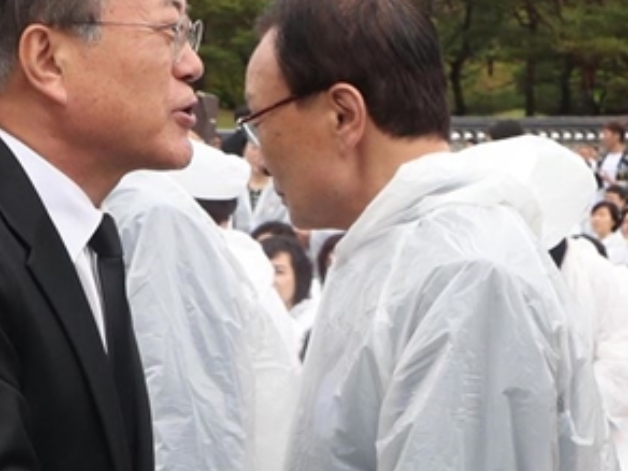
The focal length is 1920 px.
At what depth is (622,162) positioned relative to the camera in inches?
918

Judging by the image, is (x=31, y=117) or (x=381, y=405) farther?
(x=381, y=405)

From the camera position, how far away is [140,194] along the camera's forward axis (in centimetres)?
393

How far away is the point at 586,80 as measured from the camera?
3772cm

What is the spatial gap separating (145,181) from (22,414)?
5.96 ft

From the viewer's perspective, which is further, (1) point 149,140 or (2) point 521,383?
(2) point 521,383

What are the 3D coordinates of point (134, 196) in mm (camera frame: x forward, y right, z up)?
(3927, -364, 78)

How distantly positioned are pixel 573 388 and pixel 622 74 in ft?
117

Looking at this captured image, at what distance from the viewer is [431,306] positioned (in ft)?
10.1

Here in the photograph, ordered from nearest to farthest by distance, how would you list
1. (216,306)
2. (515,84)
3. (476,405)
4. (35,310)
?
1. (35,310)
2. (476,405)
3. (216,306)
4. (515,84)

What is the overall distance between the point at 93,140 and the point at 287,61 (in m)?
0.91

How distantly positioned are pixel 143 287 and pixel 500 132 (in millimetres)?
11727

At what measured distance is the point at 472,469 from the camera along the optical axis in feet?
9.82

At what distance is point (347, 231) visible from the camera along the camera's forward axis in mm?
3449

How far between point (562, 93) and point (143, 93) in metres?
37.0

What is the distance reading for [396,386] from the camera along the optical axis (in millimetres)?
3050

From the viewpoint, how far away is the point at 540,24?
125 feet

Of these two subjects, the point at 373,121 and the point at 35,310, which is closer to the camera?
the point at 35,310

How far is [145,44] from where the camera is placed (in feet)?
8.32

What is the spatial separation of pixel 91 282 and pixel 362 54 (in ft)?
3.36

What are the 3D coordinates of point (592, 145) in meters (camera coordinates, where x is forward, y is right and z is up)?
(30.86, 4.49, 1.46)

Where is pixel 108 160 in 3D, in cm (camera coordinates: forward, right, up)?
(252, -27, 10)

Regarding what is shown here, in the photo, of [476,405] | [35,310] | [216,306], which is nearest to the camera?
[35,310]
